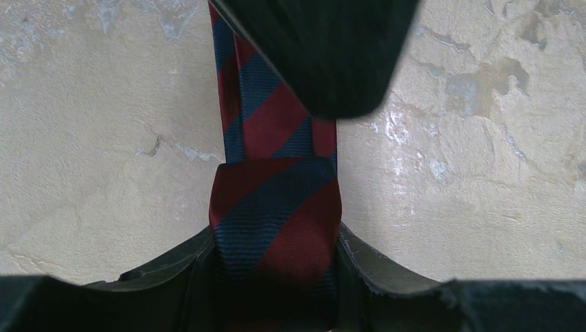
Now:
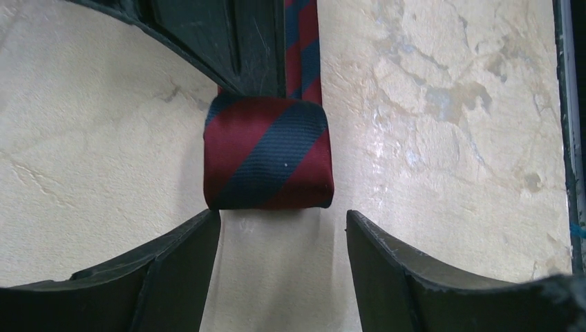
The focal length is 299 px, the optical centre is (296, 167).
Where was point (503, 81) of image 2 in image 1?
[542, 49]
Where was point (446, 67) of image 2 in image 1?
[467, 45]
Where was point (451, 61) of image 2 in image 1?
[473, 36]
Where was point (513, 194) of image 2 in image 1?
[565, 189]
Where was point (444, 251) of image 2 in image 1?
[487, 270]
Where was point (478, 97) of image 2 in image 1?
[511, 77]
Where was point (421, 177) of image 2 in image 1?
[452, 189]
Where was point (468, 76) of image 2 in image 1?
[497, 51]
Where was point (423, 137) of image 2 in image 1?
[449, 140]
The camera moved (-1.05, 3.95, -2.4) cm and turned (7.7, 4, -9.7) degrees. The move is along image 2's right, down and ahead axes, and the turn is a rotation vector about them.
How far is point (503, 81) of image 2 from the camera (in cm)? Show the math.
In image 1: (542, 49)
Lens distortion: small
With the camera's turn undone = (542, 49) rotated by (-7.7, -4, 9.7) degrees = (513, 135)
Parallax in y = 135 - 81 = 54 px
Pixels from centre = 135 - 167 = -32 px
Depth = (focal length * move down - pixels from centre * move ahead) / parallax = (299 * 3.95 - (-32) * (-2.4)) / 54 = (1181.05 - 76.8) / 54 = 1104.25 / 54 = 20.4 cm
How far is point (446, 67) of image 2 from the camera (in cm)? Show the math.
In image 1: (467, 45)
Lens distortion: small
With the camera's turn undone = (467, 45) rotated by (-7.7, -4, 9.7) degrees = (448, 119)
Parallax in y = 119 - 67 = 52 px
Pixels from centre = 119 - 167 = -48 px
Depth = (focal length * move down - pixels from centre * move ahead) / parallax = (299 * 3.95 - (-48) * (-2.4)) / 52 = (1181.05 - 115.2) / 52 = 1065.85 / 52 = 20.5 cm
